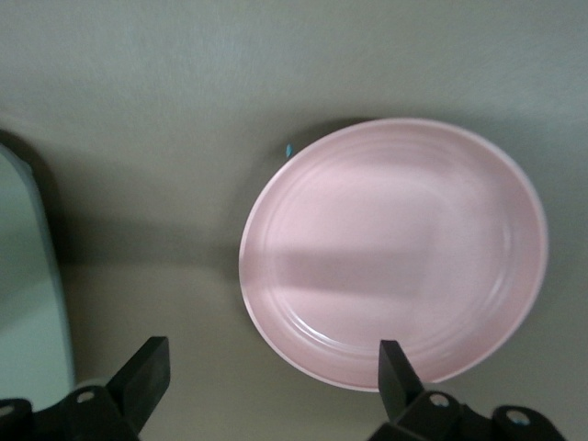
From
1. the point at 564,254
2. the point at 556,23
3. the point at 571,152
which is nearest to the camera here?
the point at 556,23

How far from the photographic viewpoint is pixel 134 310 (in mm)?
276

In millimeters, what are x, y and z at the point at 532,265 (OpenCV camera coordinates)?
(170, 29, 255)

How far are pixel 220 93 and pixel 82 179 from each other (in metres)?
0.113

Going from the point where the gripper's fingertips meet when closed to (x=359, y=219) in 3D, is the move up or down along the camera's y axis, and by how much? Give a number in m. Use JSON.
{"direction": "up", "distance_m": 0.066}

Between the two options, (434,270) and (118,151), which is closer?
(118,151)

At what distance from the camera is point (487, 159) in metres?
0.233

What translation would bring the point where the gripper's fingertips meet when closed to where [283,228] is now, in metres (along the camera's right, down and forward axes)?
(0.001, -0.060, 0.085)

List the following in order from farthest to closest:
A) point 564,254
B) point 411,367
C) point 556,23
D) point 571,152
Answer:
point 564,254 > point 571,152 > point 556,23 > point 411,367

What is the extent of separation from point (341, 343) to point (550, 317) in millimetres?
162

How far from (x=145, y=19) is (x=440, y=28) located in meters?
0.175

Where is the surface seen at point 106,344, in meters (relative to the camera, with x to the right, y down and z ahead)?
(-0.155, 0.097, 0.287)

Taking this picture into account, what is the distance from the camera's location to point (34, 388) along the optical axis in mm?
236

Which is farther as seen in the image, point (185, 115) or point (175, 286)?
point (175, 286)

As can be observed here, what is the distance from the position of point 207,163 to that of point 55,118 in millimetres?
101

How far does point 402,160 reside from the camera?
0.233 meters

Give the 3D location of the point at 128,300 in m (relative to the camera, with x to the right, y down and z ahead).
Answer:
(-0.130, 0.059, 0.274)

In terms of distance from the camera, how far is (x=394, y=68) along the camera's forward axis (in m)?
0.216

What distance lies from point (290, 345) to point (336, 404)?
0.275 feet

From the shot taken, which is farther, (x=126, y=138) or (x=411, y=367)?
(x=126, y=138)

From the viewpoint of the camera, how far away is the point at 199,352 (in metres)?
0.289

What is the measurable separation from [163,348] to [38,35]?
205 millimetres

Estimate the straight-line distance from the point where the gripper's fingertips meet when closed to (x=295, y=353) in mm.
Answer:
108

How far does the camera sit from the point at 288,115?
8.92 inches

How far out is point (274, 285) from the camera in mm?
263

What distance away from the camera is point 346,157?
0.763 feet

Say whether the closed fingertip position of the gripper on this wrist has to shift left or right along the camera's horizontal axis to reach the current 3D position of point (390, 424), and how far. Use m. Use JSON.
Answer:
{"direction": "right", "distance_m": 0.034}
